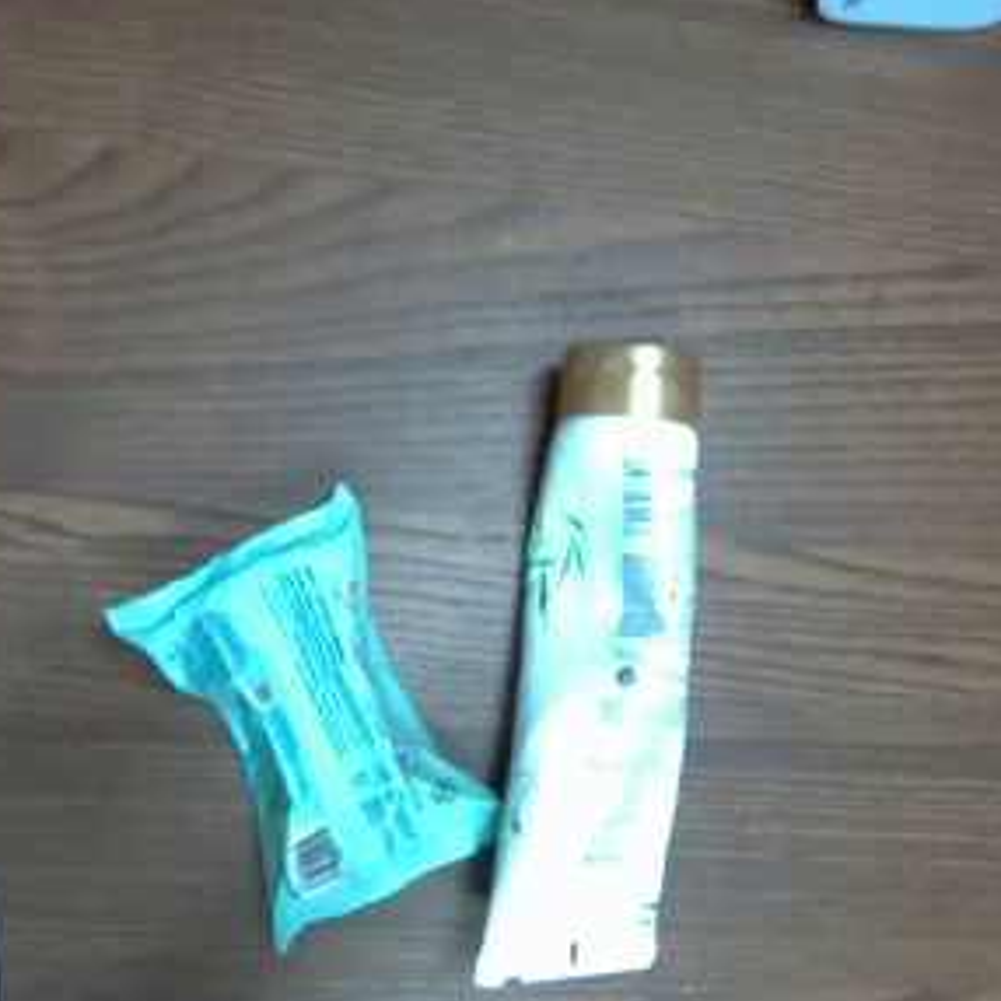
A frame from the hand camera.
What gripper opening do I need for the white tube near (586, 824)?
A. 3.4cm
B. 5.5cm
B

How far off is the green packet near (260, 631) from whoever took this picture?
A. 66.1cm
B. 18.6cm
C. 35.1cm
C

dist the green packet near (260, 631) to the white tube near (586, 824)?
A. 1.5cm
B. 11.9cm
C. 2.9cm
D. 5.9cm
B

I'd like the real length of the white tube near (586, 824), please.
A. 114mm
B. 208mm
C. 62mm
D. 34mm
B

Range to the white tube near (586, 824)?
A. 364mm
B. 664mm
A

